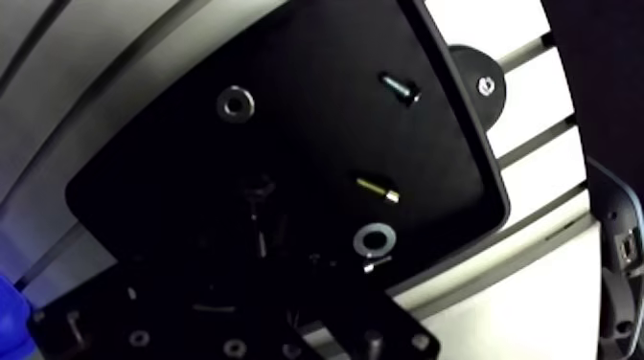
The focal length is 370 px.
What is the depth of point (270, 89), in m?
0.16
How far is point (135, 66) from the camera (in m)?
0.15
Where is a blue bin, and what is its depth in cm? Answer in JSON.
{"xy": [16, 314], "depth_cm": 21.7}
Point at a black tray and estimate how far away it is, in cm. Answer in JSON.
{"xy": [332, 130], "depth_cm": 16.7}
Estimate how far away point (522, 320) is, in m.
0.24
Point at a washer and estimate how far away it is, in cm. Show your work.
Location: (377, 228)
Edges: (354, 240), (395, 240)
Apparent size = 395 - 354 = 41 px
Physical size ≈ 2.3 cm
Depth = focal length * physical size / apparent size = 370 * 2.3 / 41 = 20.8 cm
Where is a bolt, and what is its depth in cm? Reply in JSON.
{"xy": [486, 82], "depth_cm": 15.0}
